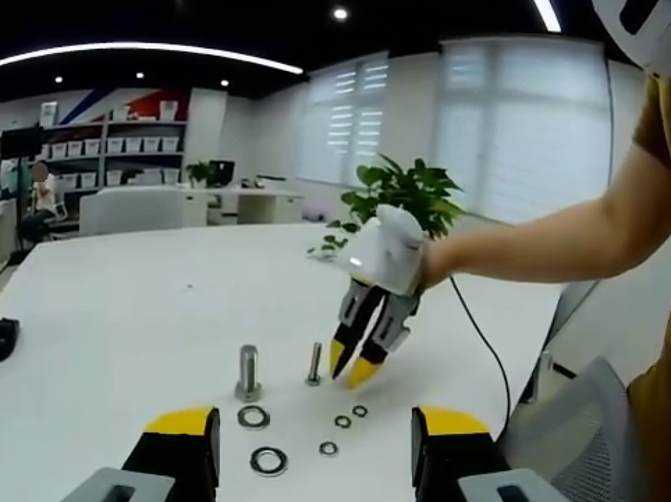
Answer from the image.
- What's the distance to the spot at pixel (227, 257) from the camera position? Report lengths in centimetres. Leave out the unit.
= 79.0
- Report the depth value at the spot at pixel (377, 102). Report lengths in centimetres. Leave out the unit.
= 305.2
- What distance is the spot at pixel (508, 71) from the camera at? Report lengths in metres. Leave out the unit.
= 1.901
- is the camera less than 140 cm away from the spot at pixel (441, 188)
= Yes.
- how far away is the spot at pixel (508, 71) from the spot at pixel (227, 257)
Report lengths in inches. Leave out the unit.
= 106.4
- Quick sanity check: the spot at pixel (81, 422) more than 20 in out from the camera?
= No.
